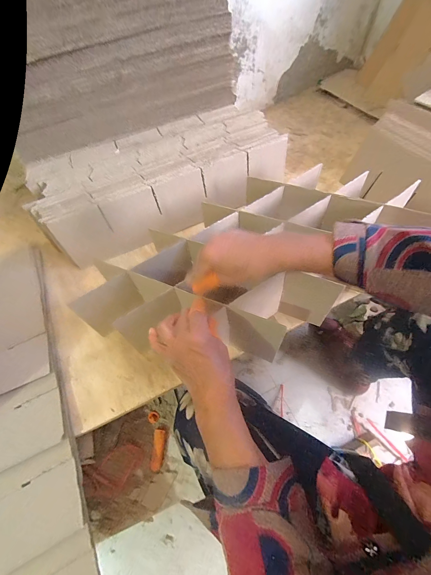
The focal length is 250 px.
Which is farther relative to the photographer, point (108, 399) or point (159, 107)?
point (159, 107)

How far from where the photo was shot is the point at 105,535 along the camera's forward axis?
0.436 meters

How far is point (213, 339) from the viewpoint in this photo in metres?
0.314

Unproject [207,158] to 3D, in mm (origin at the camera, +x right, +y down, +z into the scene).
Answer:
(-18, -290, 571)

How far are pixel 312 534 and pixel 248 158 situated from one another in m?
0.634

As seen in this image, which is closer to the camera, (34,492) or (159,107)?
(34,492)

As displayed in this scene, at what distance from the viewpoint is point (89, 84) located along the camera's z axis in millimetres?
547

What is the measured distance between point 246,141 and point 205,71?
0.222 m

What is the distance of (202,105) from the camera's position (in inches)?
26.91

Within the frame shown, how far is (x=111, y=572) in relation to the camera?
0.570 metres

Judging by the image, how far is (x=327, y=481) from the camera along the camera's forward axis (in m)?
0.304

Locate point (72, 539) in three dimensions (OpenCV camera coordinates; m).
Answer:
(-0.191, 0.337, 0.340)

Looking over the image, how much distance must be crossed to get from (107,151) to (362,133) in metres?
0.745

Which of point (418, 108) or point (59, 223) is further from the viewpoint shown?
point (418, 108)

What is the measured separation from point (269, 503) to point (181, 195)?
55.1cm

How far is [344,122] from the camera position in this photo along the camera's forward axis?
83.1cm

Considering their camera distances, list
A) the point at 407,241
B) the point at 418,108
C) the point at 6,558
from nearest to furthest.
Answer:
the point at 407,241 < the point at 6,558 < the point at 418,108

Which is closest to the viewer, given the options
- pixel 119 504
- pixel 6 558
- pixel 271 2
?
pixel 6 558

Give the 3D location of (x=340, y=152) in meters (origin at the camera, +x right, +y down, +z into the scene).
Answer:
(0.372, -0.401, 0.756)

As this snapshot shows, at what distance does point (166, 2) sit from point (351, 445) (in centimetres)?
107.5

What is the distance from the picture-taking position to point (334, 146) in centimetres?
77.5

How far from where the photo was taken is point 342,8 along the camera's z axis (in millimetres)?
766

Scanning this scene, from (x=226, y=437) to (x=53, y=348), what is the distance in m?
0.384
